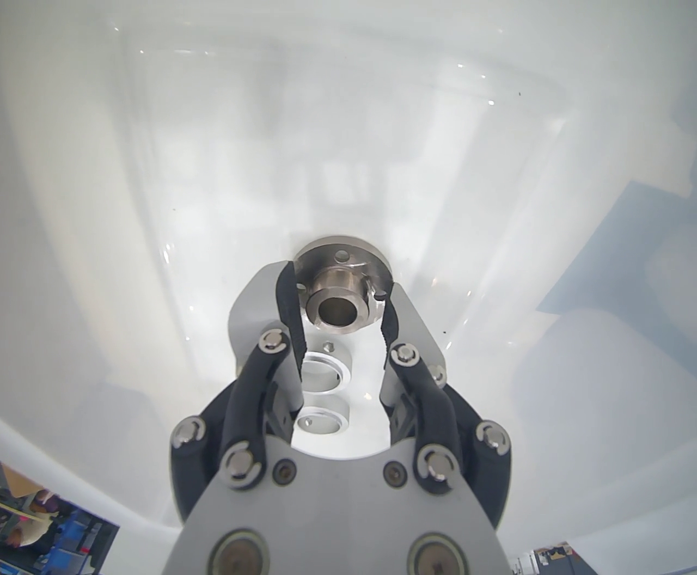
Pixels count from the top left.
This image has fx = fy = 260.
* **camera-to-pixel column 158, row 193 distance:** 11.8 cm
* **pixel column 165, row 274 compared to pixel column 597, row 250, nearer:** pixel column 597, row 250
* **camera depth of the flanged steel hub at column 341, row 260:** 12.4 cm
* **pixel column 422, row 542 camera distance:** 4.6 cm
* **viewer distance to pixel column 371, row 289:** 12.8 cm
